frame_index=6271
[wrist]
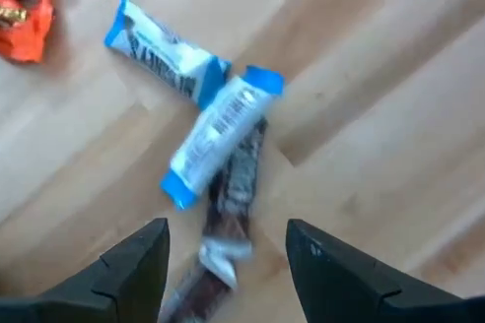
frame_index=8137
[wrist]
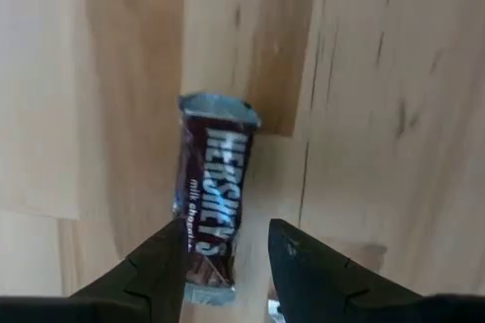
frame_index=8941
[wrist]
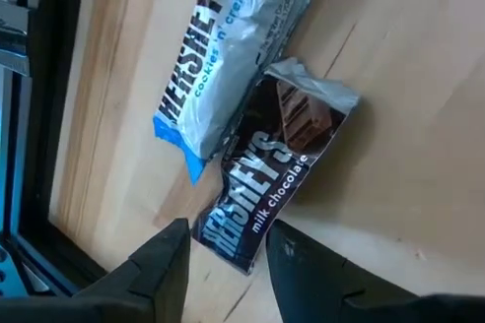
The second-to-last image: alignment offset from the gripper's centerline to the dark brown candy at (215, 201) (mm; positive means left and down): (+5, -6)
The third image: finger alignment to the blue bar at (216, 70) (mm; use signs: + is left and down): (+6, -54)
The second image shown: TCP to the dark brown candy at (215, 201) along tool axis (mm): 15
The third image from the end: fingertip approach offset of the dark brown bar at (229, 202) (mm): 79
